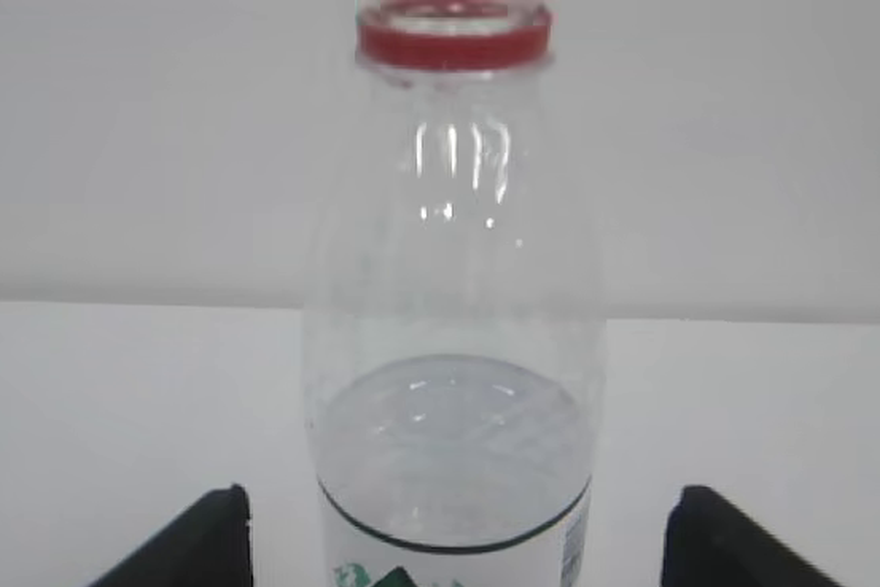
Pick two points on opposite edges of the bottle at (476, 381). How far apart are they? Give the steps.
Physical size: about 14.8 cm
Opposite edges: (306, 381), (602, 381)
Size in pixels = 602 - 306 = 296 px
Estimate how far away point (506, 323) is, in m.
0.444
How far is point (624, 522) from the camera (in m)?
0.313
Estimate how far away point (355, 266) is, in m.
0.446
